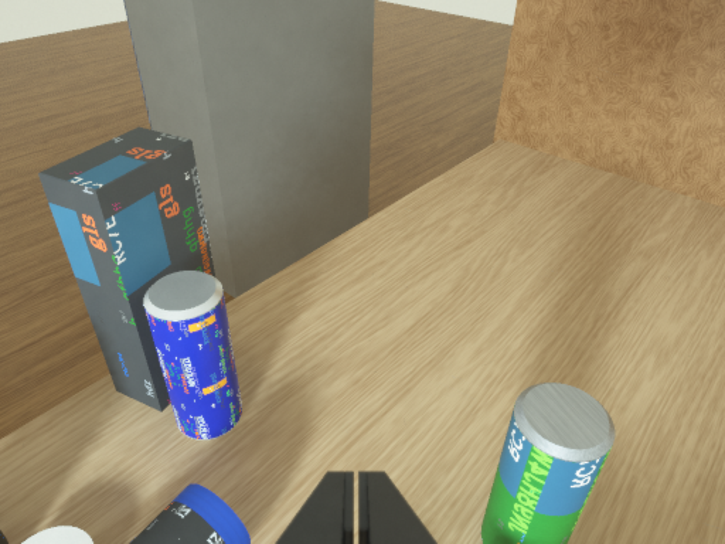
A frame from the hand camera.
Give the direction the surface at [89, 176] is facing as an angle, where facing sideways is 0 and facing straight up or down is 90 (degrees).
90°.

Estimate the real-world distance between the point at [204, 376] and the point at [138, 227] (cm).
11 centimetres.

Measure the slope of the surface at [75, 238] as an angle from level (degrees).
90°.

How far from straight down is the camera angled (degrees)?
54°.

